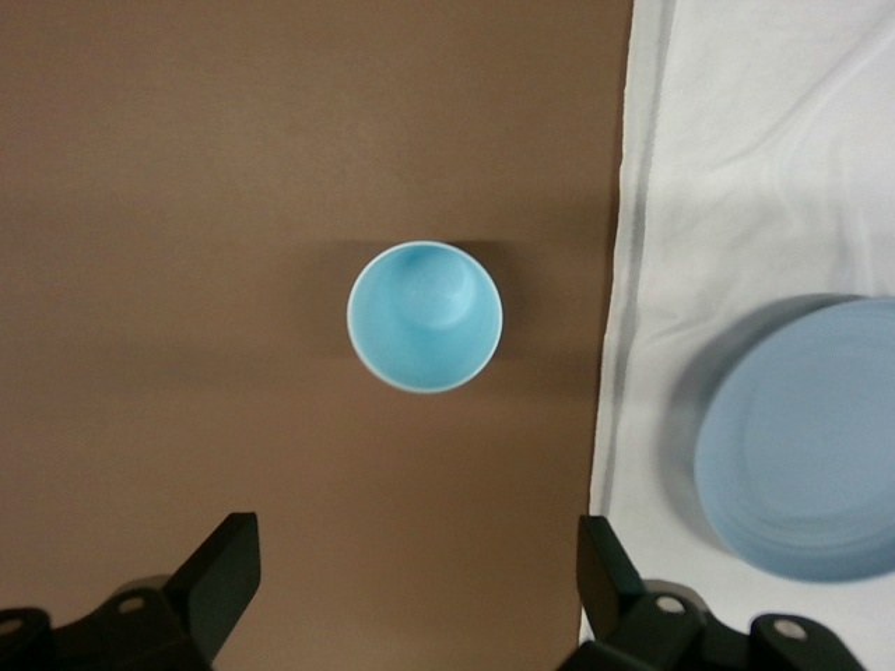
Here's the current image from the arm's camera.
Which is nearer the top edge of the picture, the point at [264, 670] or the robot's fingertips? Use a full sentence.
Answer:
The robot's fingertips are nearer the top of the picture than the point at [264, 670].
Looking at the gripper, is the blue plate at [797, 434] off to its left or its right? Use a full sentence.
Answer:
Aligning the TCP with the blue plate at [797, 434] requires a shift to the right.
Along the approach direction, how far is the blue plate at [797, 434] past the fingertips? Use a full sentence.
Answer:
The approach-axis offset between the TCP and the blue plate at [797, 434] is 19.2 centimeters.
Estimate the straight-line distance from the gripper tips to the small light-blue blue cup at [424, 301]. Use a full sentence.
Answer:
Measured at the fingertips, my distance to the small light-blue blue cup at [424, 301] is 20.2 centimeters.
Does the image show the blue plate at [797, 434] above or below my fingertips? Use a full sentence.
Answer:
In the image, the blue plate at [797, 434] is above the fingertips.
